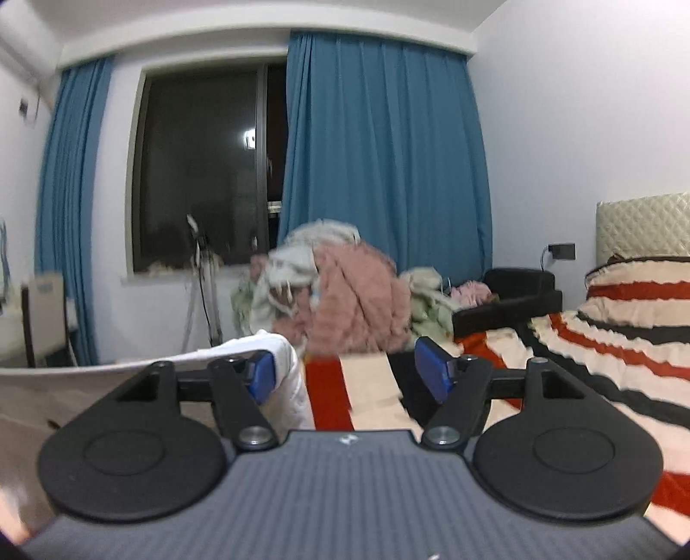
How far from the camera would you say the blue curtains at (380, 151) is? 77.1 in
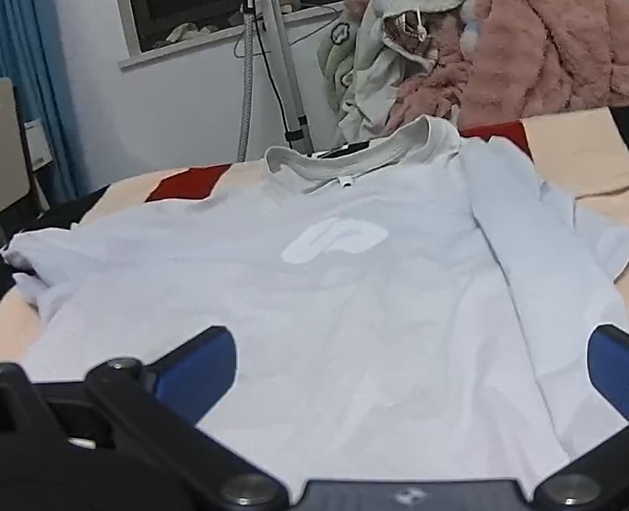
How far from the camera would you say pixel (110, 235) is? 24.4 in
